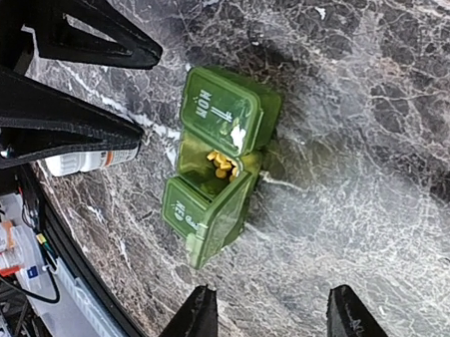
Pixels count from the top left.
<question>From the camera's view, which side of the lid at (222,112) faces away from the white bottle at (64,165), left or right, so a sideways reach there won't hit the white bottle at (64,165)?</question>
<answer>right</answer>
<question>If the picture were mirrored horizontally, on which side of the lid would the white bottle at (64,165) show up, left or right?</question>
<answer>right</answer>
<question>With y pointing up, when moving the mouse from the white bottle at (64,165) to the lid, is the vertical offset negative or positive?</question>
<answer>positive</answer>
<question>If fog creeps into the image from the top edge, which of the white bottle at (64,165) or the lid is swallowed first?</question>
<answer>the lid</answer>
